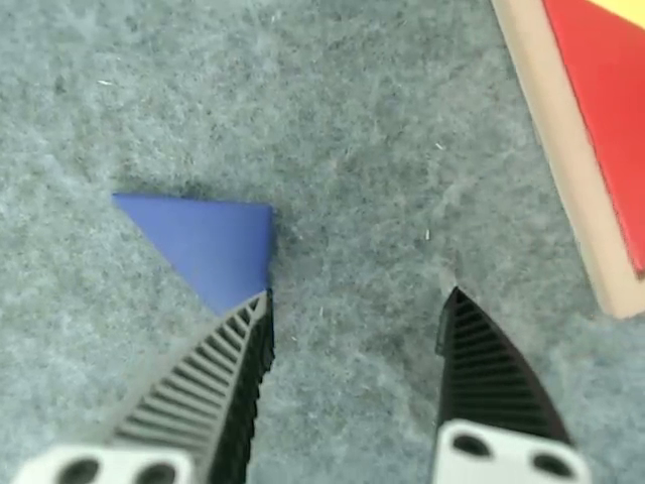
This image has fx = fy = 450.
What is the depth value of point <439, 18>, in centimetres? A rough figure will do.
Roughly 15 centimetres from the viewpoint.
From the camera's point of view, is point <272, 198> more than 30 centimetres away?
nope
Tell me the distance from the viewpoint to point <195, 127>. Report lengths in centimetres. A rough figure will do.
It's 14 centimetres away.
Who is nearer to the camera, point <262, 420> or point <548, 410>?
Pretty sure it's point <548, 410>.
What's the distance from my viewpoint to point <303, 55>, in centimetres? A rough figure will do.
Its depth is about 14 centimetres.
